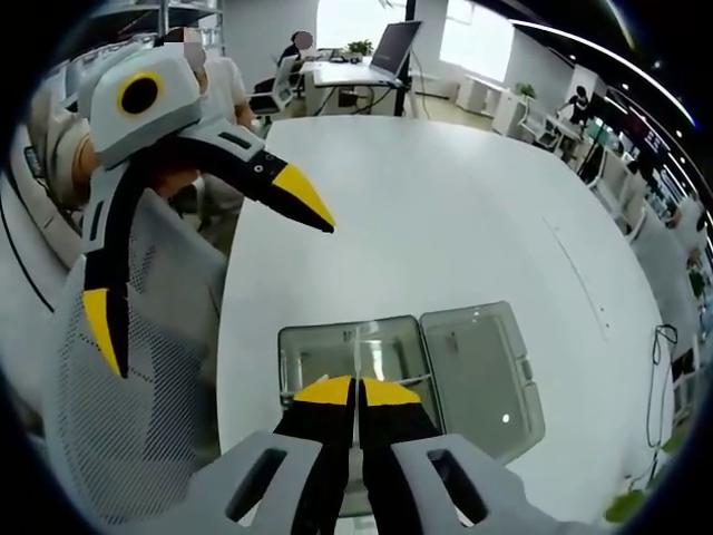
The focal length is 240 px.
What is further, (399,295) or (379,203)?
(379,203)

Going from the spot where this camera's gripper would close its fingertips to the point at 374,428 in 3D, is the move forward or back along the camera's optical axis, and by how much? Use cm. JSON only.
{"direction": "back", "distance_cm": 6.1}

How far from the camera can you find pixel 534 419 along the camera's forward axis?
151 millimetres

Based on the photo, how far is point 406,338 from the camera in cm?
21.8

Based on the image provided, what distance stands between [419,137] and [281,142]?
1.125 feet

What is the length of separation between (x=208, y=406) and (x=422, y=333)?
0.240 m

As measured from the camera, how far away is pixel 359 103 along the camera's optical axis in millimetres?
2633

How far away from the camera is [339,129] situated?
517mm

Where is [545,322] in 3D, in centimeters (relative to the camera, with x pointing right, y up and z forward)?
(26.1, -6.9, 24.5)

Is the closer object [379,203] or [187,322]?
[187,322]

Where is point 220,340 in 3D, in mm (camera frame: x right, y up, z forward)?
(-149, -73, 217)

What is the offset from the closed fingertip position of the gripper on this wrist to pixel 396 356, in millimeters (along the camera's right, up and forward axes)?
(34, -20, 95)

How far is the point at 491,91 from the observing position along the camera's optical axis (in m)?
2.807

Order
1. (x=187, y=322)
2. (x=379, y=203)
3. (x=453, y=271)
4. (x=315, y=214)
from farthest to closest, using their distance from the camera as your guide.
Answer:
(x=379, y=203)
(x=453, y=271)
(x=187, y=322)
(x=315, y=214)

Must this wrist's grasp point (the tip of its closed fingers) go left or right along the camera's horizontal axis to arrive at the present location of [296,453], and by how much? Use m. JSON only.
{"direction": "left", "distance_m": 0.020}

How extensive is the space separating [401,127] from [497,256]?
1.498ft

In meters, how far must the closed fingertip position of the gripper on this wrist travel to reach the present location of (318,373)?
0.097

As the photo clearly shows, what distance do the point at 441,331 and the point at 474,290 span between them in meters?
0.097

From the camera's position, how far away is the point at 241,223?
0.314 m

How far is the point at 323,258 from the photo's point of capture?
285 mm

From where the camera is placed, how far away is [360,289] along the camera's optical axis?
263mm

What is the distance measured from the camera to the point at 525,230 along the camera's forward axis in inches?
13.66

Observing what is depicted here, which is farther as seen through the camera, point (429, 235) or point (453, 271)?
point (429, 235)

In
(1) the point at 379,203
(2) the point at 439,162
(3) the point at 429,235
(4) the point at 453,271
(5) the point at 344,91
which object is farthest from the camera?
(5) the point at 344,91

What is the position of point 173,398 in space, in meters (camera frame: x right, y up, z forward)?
(-0.185, -0.126, 0.156)

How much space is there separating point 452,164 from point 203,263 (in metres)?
0.502

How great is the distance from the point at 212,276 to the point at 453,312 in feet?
0.915
